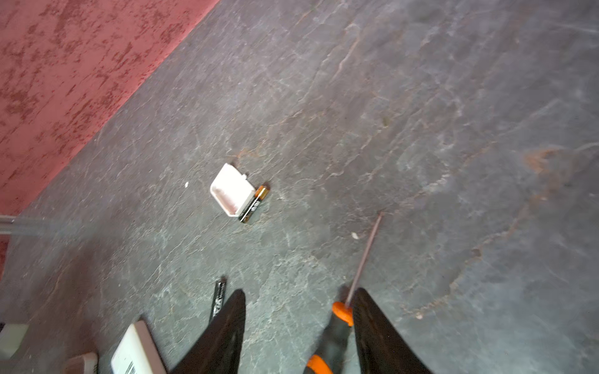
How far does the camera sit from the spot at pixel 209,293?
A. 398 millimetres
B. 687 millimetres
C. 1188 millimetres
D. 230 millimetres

D

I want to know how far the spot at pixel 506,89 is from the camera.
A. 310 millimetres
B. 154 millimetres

B

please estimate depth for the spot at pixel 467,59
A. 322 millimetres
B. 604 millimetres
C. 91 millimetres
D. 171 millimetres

D

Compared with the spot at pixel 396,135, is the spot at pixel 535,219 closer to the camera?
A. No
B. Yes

B

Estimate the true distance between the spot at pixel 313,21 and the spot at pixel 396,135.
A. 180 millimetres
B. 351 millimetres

A

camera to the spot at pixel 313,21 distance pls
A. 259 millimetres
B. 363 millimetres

A

